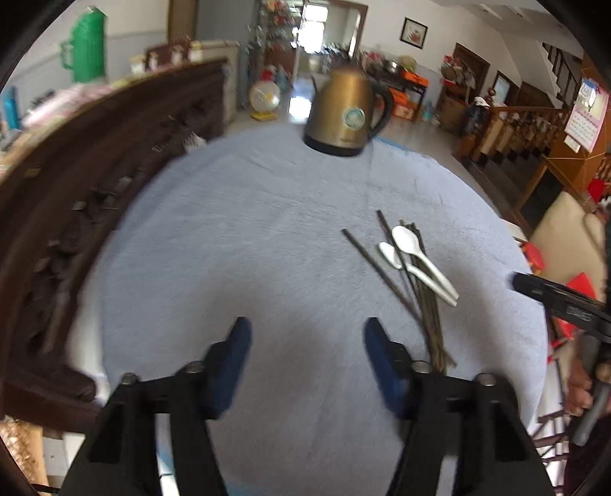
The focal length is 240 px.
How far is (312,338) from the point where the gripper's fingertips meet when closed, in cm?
11.4

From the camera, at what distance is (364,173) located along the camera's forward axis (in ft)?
1.510

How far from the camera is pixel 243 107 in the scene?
2252 mm

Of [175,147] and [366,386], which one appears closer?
[366,386]

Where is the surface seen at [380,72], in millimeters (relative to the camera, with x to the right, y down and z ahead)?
(1171, -2944, 2610)

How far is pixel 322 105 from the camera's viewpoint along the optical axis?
1.384ft

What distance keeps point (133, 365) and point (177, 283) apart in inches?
4.46

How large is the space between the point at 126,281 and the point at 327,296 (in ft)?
0.844

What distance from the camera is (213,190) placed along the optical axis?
360 mm

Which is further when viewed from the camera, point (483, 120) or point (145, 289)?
point (483, 120)

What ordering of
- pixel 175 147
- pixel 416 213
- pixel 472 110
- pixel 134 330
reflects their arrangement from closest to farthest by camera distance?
pixel 134 330 → pixel 416 213 → pixel 175 147 → pixel 472 110

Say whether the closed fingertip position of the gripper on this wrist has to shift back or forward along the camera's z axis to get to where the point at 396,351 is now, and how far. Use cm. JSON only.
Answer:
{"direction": "back", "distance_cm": 4.4}

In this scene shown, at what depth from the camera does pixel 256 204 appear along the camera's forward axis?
0.351 m

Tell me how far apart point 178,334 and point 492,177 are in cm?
318.9

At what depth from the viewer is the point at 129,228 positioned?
289mm

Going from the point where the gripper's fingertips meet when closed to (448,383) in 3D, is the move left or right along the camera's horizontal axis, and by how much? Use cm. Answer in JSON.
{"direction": "right", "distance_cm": 5.1}

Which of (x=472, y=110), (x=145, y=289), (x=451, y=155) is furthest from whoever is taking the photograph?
(x=451, y=155)

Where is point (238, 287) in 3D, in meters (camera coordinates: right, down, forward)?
(-0.077, 0.029, 0.260)

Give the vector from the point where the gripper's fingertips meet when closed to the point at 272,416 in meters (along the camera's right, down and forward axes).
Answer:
(-0.030, 0.108, 0.050)

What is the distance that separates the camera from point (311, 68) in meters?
3.368

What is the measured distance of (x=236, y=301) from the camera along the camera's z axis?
0.249 metres

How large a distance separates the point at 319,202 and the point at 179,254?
22.9 centimetres

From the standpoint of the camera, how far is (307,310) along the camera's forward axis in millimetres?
254

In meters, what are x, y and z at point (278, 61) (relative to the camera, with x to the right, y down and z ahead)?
(-0.462, -3.449, 2.898)

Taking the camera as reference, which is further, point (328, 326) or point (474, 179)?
point (474, 179)

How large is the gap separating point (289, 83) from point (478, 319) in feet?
14.264

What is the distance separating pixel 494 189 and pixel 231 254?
2.834 meters
